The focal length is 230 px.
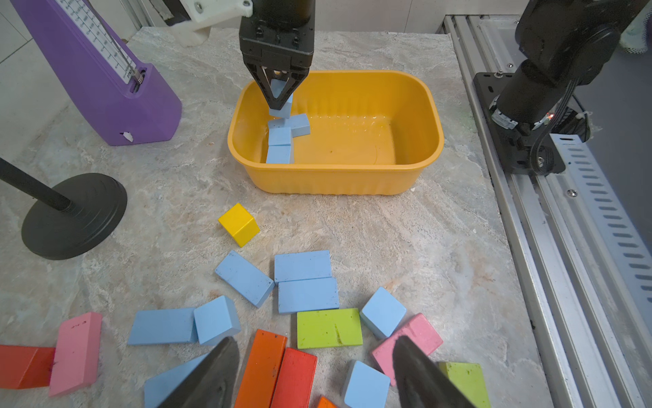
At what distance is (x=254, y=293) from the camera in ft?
0.735

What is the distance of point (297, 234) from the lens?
0.266 meters

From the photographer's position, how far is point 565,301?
22.1cm

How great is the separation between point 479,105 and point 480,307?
0.288 metres

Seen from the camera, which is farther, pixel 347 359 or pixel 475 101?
pixel 475 101

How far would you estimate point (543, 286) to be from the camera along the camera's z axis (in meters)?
0.229

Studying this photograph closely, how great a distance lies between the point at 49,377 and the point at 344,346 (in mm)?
264

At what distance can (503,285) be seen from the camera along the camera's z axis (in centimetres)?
23.4

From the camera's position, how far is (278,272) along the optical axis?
231mm

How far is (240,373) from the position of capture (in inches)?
8.11

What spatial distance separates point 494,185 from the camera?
292 millimetres

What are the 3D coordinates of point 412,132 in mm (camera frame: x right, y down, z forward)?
(124, -98, 297)

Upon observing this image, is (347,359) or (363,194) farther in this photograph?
(363,194)

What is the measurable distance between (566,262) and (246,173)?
0.378 m

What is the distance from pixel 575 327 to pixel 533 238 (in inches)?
3.28

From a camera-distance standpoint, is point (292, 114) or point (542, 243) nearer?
point (542, 243)

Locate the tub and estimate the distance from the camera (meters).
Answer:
(335, 169), 0.228 meters

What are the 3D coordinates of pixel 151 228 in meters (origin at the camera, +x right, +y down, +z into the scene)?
(-0.200, 0.018, 0.276)
